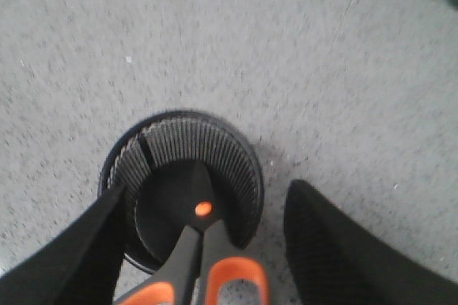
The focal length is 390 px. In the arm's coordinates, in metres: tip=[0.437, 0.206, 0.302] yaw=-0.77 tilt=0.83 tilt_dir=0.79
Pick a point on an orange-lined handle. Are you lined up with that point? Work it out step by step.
Orange-lined handle: pixel (235, 267)
Where the gripper would land if lowered vertically: (209, 231)
Offset right in the picture ≈ 0.009 m
Offset up in the picture ≈ -0.014 m
Picture right, in the arm's axes = (cos(yaw), sin(yaw)) = (cos(-0.77), sin(-0.77)) = (0.718, -0.696)
Picture up, in the arm's axes = (-sin(yaw), cos(yaw)) = (0.696, 0.718)
Move = offset right * picture right + offset up * picture up = 0.009 * (0.718, -0.696) + (-0.014) * (0.696, 0.718) = (-0.003, -0.016) m
Goal = tip + move = (0.437, 0.206) + (-0.003, -0.016) = (0.434, 0.190) m
Length of the move = sqrt((-0.003)^2 + (-0.016)^2) = 0.016 m
Lined up (within 0.02 m)? 0.016 < 0.02, so yes
